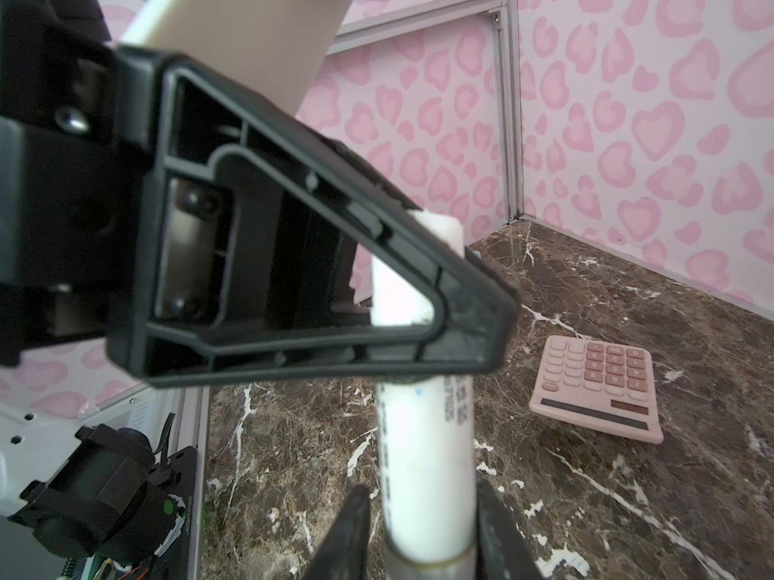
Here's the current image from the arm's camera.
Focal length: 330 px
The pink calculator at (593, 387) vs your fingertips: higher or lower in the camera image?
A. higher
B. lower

A

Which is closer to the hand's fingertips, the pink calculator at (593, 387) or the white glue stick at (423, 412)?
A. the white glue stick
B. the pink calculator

A

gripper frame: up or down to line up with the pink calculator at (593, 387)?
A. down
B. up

A

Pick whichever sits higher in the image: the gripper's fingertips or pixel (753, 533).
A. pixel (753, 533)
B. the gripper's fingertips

B

